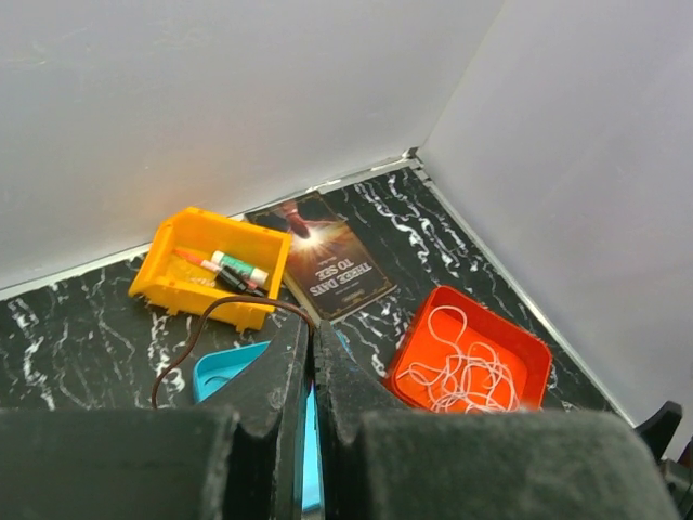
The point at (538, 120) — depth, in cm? 71.2 cm
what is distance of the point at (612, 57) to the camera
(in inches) 23.9 in
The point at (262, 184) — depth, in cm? 71.7 cm
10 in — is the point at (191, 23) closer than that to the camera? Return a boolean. false
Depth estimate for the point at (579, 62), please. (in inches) 25.2 in
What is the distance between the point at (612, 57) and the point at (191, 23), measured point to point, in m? 0.510 m
